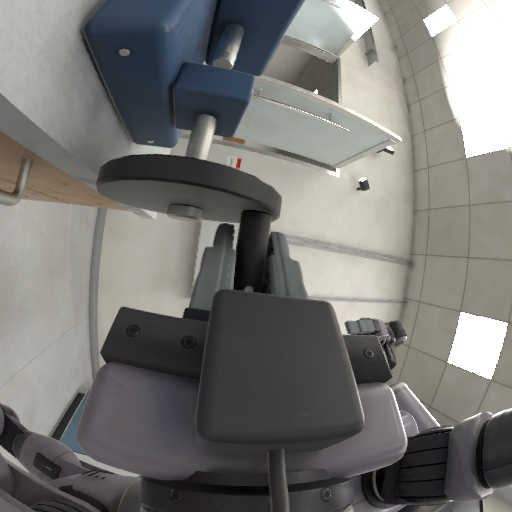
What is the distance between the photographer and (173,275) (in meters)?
2.038

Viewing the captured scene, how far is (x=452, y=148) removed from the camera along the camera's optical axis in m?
2.140

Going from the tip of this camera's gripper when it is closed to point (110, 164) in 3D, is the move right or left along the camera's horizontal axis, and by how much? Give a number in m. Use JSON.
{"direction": "left", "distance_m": 0.064}

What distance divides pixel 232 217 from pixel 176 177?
81mm

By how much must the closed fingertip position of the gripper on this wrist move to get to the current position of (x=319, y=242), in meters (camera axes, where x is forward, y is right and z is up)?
(2.186, 0.650, 0.130)

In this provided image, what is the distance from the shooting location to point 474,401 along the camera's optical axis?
56.09 inches

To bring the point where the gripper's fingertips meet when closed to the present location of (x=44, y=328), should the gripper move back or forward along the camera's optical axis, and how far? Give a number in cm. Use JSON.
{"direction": "forward", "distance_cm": 87.2}

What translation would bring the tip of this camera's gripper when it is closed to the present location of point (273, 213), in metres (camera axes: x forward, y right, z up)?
(-0.029, 0.014, 0.016)

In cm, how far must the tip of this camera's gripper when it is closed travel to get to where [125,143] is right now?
15.7

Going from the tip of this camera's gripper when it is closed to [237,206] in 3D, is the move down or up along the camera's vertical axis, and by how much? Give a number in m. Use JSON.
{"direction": "up", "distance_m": 0.019}

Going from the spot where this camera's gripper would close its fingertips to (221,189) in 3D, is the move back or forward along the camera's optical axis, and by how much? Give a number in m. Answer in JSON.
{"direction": "back", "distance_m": 0.063}

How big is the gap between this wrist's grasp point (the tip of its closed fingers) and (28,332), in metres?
1.523

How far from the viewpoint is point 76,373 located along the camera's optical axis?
1450 millimetres

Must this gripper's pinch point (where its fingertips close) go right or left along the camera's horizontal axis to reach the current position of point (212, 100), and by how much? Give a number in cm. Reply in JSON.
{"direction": "left", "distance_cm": 2.3}

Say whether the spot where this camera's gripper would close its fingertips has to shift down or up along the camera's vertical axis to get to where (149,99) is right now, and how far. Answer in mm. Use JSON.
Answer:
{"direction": "up", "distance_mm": 97}

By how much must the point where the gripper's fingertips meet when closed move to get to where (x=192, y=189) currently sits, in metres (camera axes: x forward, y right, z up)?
(-0.061, -0.023, 0.022)

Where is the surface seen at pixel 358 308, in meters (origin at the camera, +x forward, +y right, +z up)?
(2.627, 1.237, -0.634)

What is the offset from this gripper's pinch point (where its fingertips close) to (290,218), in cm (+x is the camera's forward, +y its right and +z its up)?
(216.6, 34.9, 36.7)

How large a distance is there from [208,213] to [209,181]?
0.072m

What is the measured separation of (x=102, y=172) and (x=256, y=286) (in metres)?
0.102
